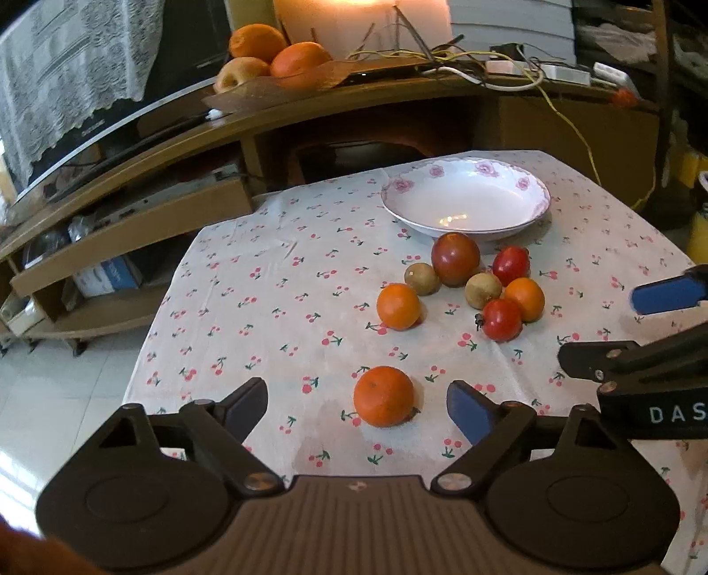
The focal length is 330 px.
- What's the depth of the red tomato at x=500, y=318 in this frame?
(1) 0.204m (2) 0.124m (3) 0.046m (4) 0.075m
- 1
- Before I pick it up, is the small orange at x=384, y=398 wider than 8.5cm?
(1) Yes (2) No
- 2
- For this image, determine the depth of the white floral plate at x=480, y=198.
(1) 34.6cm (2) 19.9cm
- 1
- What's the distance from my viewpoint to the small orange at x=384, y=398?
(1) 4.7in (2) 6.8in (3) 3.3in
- 2
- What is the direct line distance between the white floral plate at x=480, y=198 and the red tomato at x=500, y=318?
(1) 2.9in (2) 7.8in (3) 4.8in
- 2
